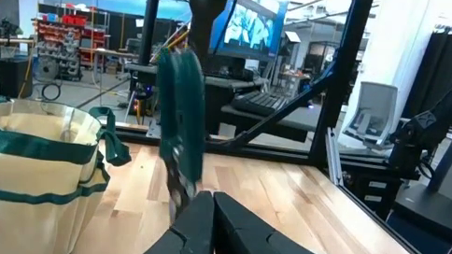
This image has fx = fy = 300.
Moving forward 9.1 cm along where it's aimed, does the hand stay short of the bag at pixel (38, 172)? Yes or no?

Yes

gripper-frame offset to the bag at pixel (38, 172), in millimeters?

154 left / 64 down / 172 forward

